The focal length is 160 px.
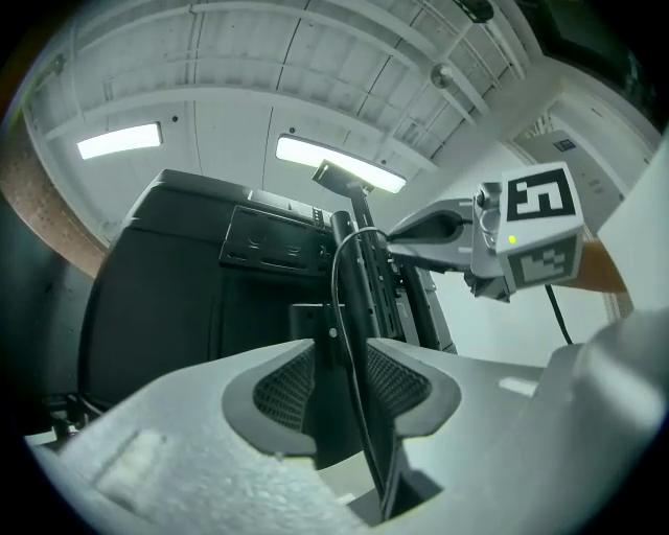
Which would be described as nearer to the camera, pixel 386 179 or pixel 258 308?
pixel 258 308

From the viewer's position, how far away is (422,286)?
0.383 metres

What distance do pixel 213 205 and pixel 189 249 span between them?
0.139 metres

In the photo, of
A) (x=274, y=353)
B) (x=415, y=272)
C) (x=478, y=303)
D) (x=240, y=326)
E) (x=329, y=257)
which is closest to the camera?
(x=274, y=353)

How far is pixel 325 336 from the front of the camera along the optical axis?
0.284 m

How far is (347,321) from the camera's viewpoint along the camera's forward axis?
258 millimetres

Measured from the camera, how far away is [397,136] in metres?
1.265

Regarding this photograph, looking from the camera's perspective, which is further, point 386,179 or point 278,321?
point 386,179

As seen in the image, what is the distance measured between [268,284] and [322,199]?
189.7cm

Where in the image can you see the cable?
(335, 281)

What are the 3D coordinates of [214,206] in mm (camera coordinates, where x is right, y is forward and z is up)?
(-299, 318, 141)

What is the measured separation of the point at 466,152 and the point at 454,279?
1289 millimetres

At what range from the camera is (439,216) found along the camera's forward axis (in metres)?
0.165

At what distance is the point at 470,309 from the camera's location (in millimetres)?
1083

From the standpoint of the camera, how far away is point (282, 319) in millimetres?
274

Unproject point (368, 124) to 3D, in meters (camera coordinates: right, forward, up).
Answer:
(0.264, 1.051, 1.161)

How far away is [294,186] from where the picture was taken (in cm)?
173.7

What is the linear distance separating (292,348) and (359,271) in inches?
7.88
